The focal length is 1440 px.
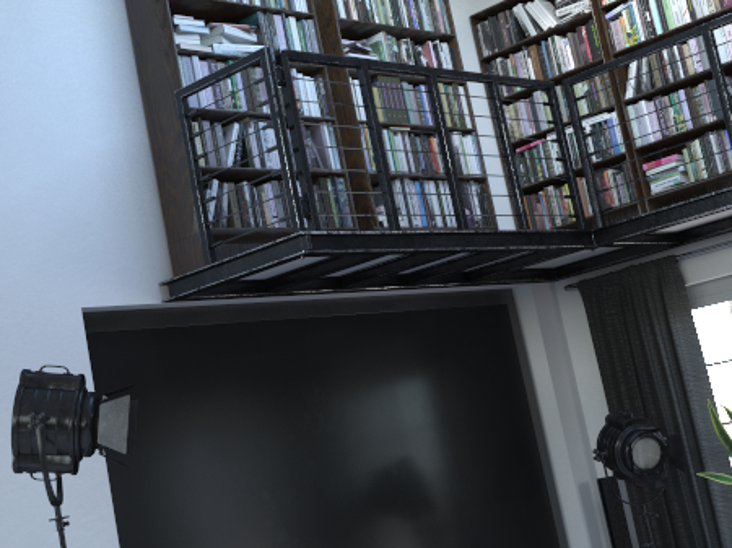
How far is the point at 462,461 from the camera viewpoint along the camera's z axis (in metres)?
8.14

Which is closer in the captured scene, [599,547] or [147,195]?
[147,195]

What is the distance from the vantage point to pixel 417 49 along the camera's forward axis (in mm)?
8130

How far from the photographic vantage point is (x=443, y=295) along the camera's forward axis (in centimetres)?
836

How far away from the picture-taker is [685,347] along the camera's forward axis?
8.30 meters

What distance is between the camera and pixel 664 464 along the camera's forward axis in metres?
8.39

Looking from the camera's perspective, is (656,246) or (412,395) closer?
(412,395)

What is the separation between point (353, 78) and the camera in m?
7.76

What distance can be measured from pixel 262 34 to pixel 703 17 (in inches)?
98.8

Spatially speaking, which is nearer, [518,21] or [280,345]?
[280,345]

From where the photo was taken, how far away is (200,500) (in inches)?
263

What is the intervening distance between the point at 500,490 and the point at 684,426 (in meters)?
1.10

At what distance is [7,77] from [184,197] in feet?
3.21

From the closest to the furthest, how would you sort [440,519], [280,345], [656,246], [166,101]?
[166,101], [280,345], [440,519], [656,246]

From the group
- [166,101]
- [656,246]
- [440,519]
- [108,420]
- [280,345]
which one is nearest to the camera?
[108,420]

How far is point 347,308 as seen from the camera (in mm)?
7731

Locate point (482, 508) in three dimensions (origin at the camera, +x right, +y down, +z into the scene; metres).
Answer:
(0.64, 1.30, 8.17)

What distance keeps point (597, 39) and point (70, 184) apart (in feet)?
11.5

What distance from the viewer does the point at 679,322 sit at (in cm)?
832

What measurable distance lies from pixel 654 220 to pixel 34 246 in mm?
3194

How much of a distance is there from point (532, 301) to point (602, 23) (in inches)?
67.5

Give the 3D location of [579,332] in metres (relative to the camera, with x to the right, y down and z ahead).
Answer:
(1.30, 0.35, 8.90)

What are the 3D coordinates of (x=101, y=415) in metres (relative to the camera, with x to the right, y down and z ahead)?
(-0.96, 0.51, 5.20)
